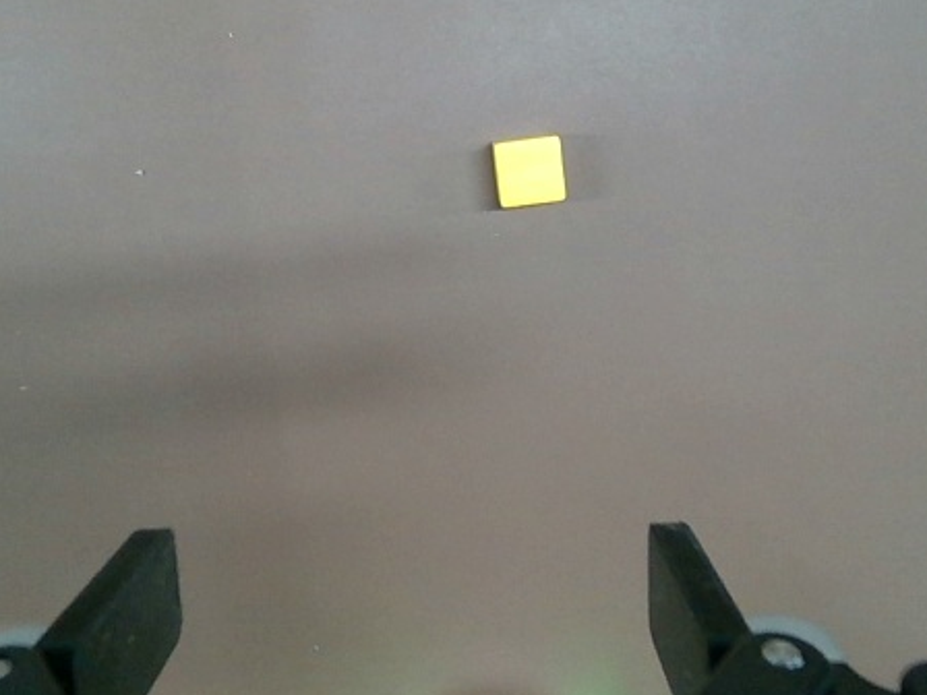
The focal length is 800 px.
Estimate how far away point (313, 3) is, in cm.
64.0
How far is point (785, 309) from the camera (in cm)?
67.6
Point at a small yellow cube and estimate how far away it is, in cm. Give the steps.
Pixel: (528, 166)
Edges: (525, 138), (533, 204)
Size in pixels = √((533 - 525)² + (204 - 138)²) = 66 px
Actual size ≈ 5.2 cm
Depth = focal length · actual size / size in pixels = 800 · 5.2 / 66 = 63.0 cm
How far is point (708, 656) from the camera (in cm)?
11.5
